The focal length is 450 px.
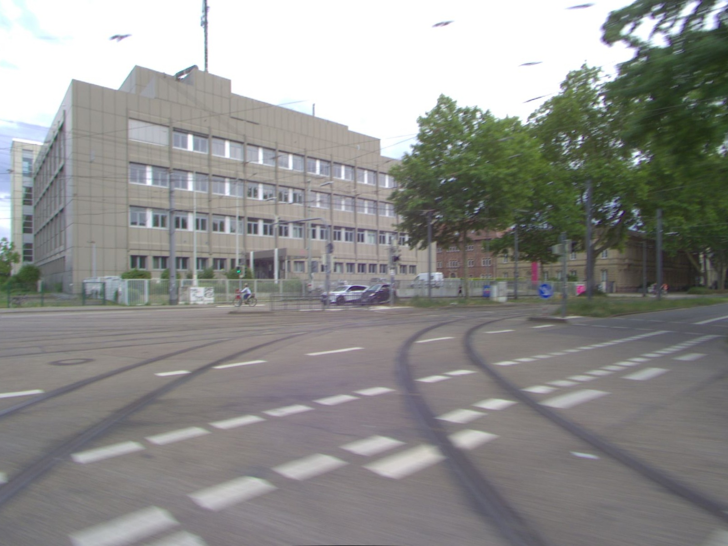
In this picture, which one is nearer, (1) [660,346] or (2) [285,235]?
(1) [660,346]

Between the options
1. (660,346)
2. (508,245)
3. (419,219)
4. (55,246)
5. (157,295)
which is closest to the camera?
(660,346)

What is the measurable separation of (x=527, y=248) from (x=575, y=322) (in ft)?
89.6

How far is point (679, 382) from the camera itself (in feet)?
24.7

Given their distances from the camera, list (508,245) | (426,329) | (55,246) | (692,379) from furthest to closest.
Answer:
(55,246)
(508,245)
(426,329)
(692,379)

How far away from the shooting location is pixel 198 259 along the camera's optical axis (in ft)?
150

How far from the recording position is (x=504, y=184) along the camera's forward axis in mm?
29614

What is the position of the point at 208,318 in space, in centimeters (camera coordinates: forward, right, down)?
(2079, -735, 205)

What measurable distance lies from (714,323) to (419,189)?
19.4m

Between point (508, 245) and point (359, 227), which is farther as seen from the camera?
point (359, 227)

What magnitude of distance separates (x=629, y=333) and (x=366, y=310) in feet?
46.8

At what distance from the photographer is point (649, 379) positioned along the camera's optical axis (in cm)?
769

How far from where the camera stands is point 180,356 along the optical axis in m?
9.46

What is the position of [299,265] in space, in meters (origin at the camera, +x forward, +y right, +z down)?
(63.05, -9.27, -1.04)

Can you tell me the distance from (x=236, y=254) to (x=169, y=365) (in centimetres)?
4985

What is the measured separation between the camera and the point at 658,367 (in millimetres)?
8827

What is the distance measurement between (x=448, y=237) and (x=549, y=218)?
11389mm

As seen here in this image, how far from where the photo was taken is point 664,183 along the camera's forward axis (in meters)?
41.9

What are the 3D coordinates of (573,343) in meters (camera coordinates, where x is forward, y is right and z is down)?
(12.25, 5.64, 1.83)

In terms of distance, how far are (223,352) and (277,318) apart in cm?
1110

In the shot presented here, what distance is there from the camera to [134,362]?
8662 mm

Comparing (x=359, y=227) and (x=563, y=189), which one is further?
(x=359, y=227)

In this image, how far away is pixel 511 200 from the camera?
100 feet
